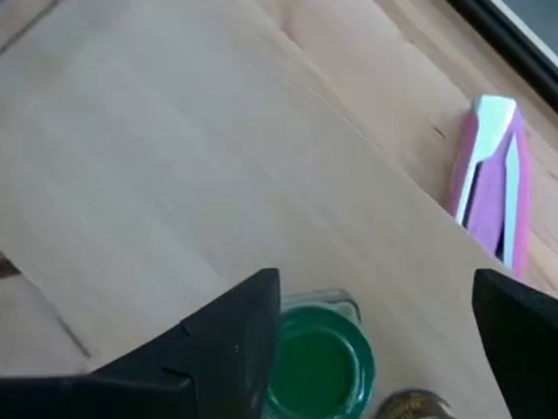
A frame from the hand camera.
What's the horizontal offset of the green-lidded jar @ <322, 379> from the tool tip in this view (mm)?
15 millimeters to the left, approximately.

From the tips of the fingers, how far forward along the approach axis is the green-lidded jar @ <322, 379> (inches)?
0.8 inches along the approach axis.

